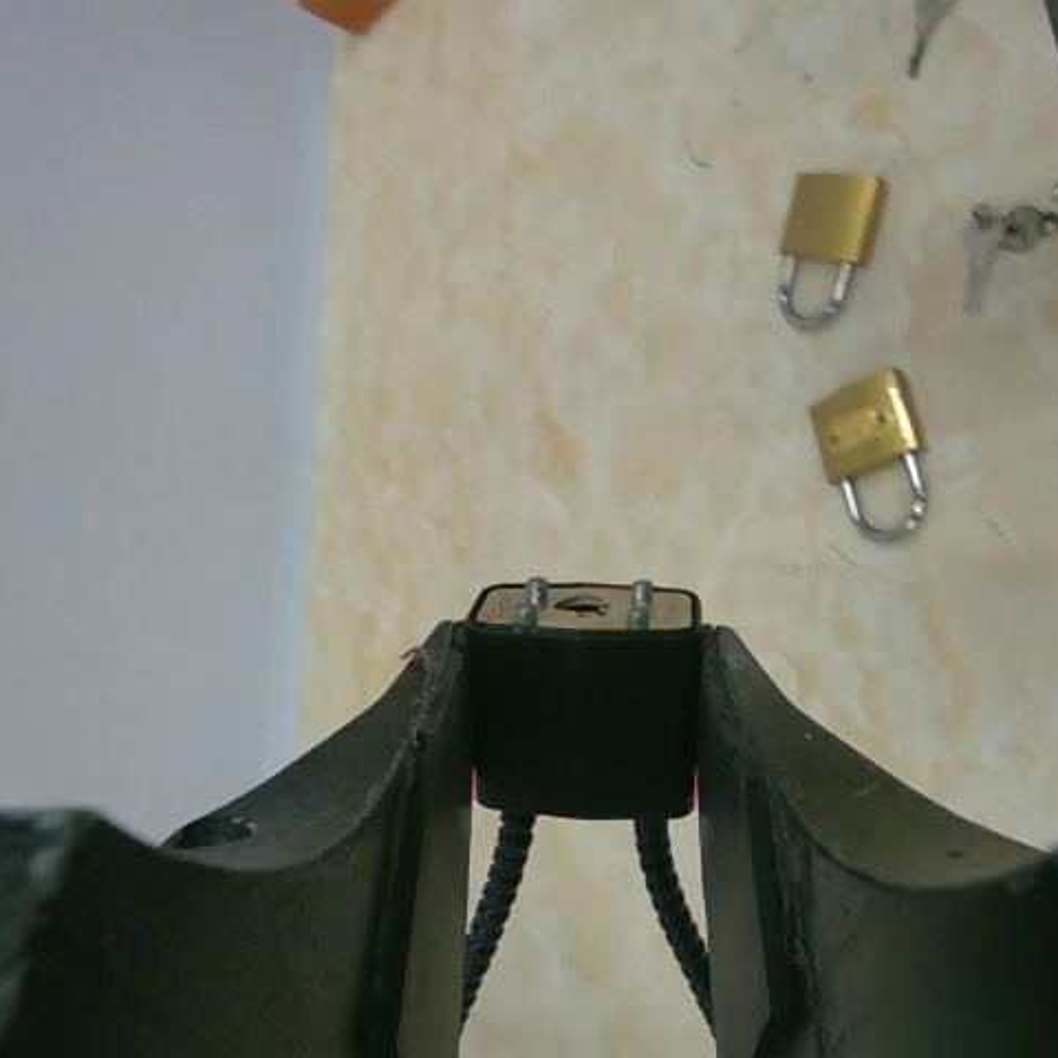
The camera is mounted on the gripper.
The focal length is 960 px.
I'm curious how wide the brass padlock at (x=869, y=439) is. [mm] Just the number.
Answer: 36
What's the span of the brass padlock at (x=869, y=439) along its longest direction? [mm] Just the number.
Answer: 58
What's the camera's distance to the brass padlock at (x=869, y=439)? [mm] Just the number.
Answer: 336
